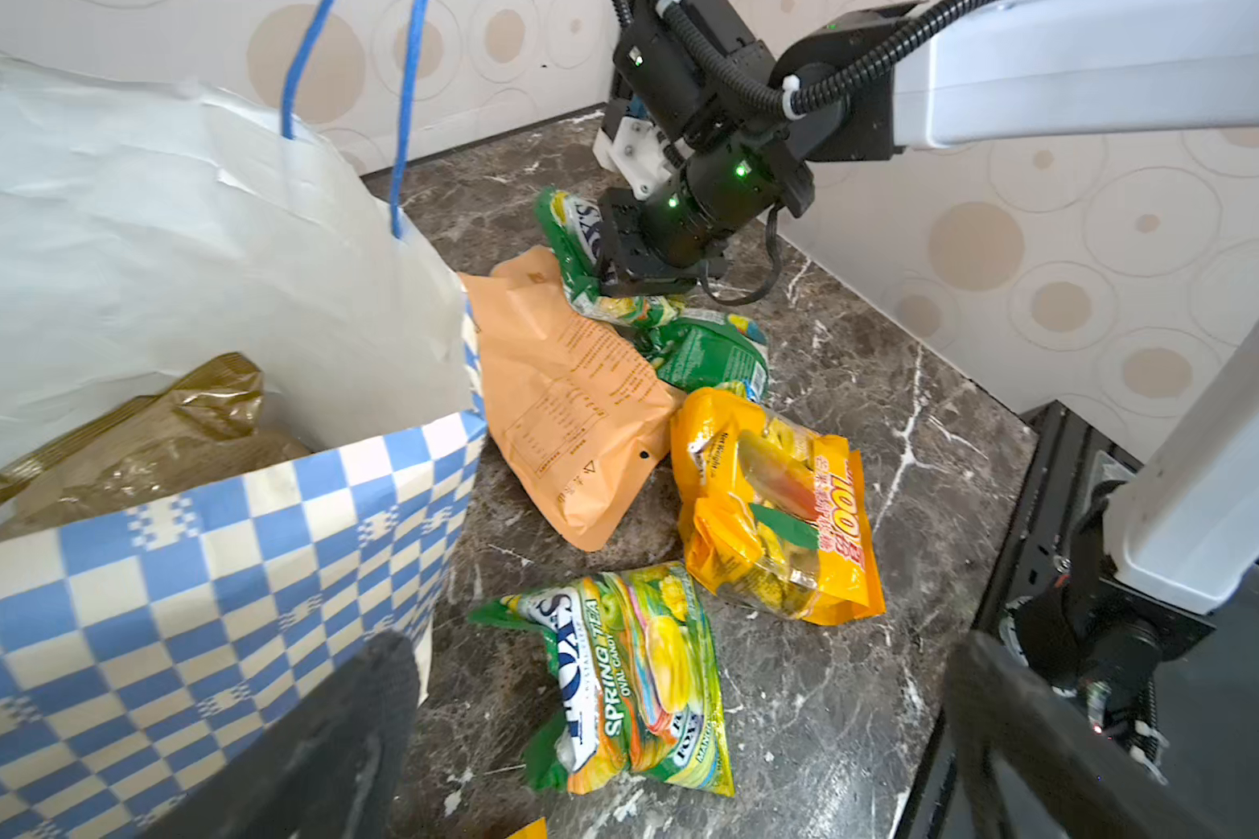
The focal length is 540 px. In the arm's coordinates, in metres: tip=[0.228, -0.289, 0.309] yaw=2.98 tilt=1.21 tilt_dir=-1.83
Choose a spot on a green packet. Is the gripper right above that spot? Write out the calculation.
Green packet: at (625, 626)
Going straight down, the gripper lands at: (546, 816)
Error right in the picture ~ 0.031 m
Error up in the picture ~ 0.082 m
Picture right, in the arm's axes = (cos(yaw), sin(yaw)) = (cos(2.98), sin(2.98)) = (-0.987, 0.161)
Picture up, in the arm's axes = (-sin(yaw), cos(yaw)) = (-0.161, -0.987)
Move = error right * picture right + error up * picture up = 0.031 * (-0.987, 0.161) + 0.082 * (-0.161, -0.987) = (-0.044, -0.076) m
Goal = tip + move = (0.228, -0.289) + (-0.044, -0.076) = (0.184, -0.365) m
Length of the move = sqrt((-0.044)**2 + (-0.076)**2) = 0.088 m
Lined up (within 0.02 m)? 0.088 >= 0.02, so no
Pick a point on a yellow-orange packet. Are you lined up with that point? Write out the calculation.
Yellow-orange packet: at (770, 482)
Going straight down, the gripper lands at: (546, 816)
Error right in the picture ~ 0.133 m
Error up in the picture ~ 0.182 m
Picture right, in the arm's axes = (cos(yaw), sin(yaw)) = (cos(2.98), sin(2.98)) = (-0.987, 0.161)
Picture up, in the arm's axes = (-sin(yaw), cos(yaw)) = (-0.161, -0.987)
Move = error right * picture right + error up * picture up = 0.133 * (-0.987, 0.161) + 0.182 * (-0.161, -0.987) = (-0.161, -0.158) m
Goal = tip + move = (0.228, -0.289) + (-0.161, -0.158) = (0.067, -0.447) m
Length of the move = sqrt((-0.161)**2 + (-0.158)**2) = 0.226 m
Lined up (within 0.02 m)? 0.226 >= 0.02, so no
